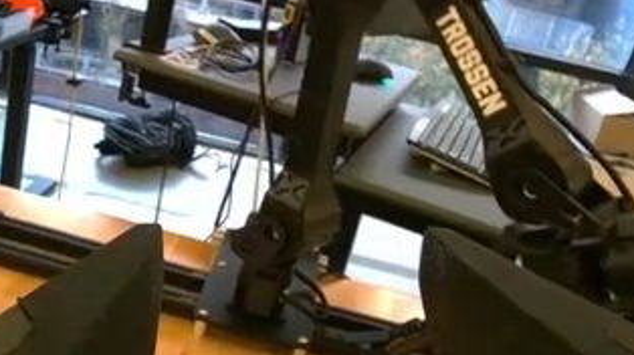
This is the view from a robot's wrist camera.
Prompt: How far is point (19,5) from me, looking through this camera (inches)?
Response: 78.9

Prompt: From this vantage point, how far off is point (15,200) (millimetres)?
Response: 814

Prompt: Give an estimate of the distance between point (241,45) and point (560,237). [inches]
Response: 34.9

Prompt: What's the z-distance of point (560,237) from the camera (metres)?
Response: 0.525

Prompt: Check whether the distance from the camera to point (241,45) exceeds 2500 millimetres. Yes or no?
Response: No.

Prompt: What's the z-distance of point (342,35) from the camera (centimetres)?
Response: 59.3

